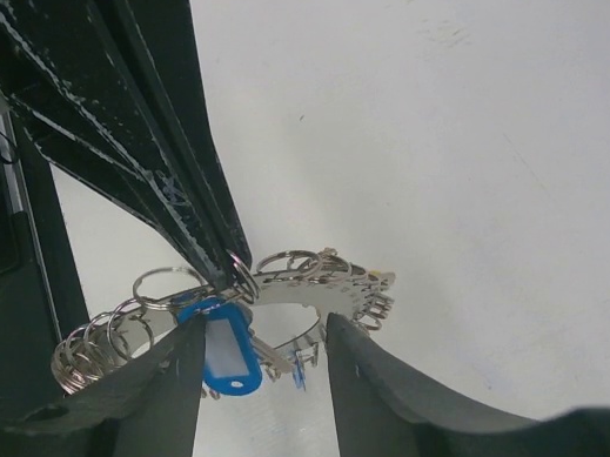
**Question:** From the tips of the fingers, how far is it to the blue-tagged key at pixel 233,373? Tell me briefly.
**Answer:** 2.4 cm in a straight line.

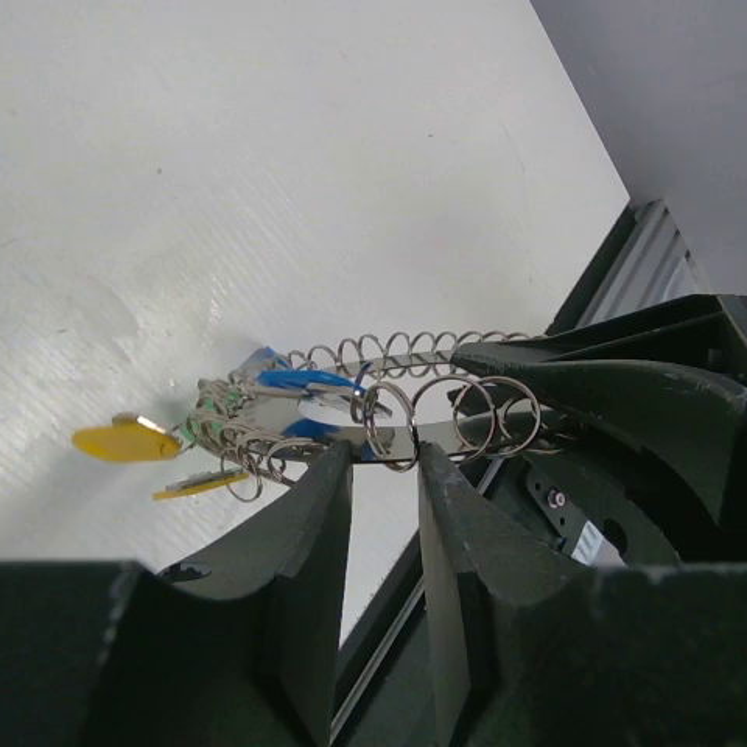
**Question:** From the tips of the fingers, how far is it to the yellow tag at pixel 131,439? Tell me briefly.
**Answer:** 18.3 cm in a straight line.

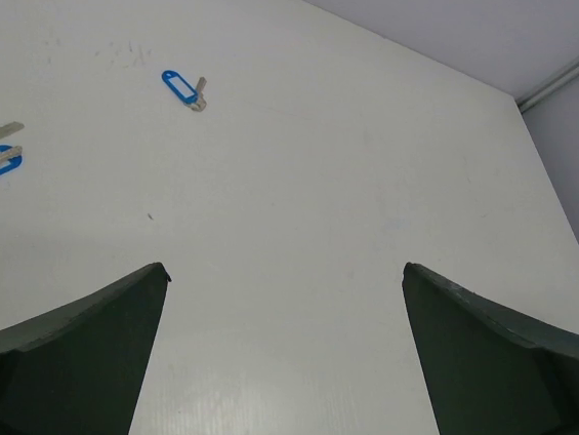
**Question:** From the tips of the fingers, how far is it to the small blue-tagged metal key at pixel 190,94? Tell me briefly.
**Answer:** 36.0 cm in a straight line.

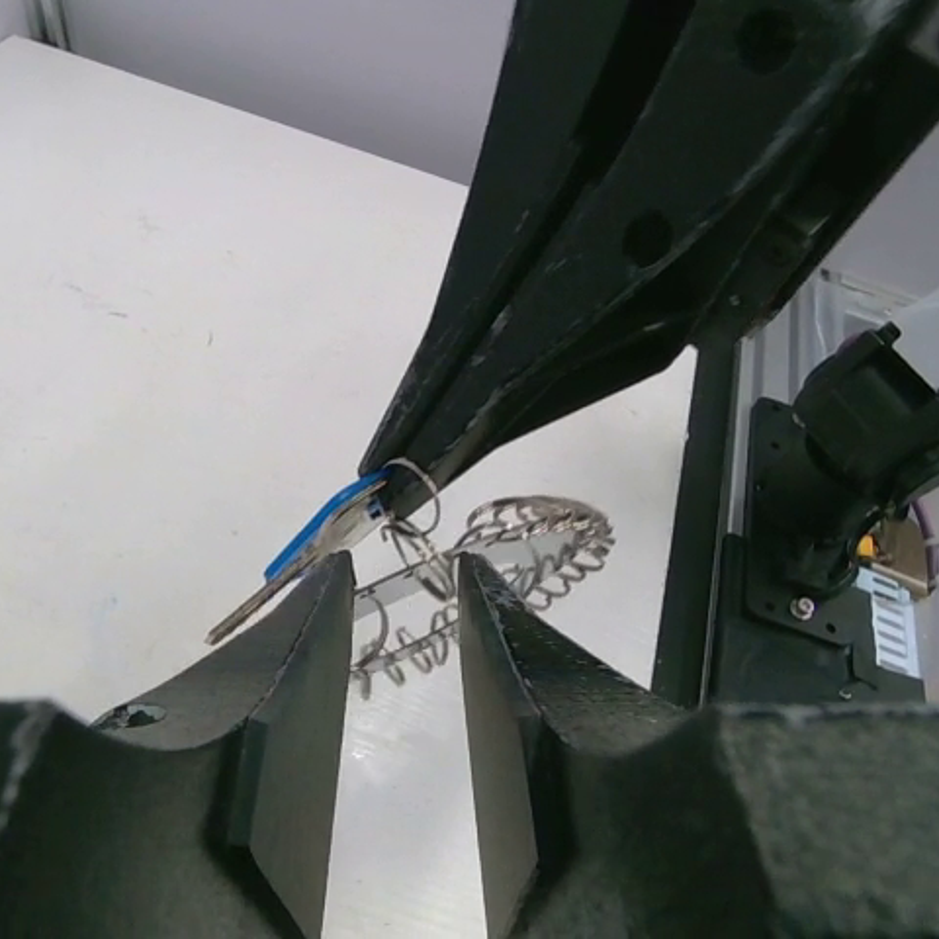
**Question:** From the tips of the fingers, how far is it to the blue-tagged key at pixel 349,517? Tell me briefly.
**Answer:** 2.4 cm in a straight line.

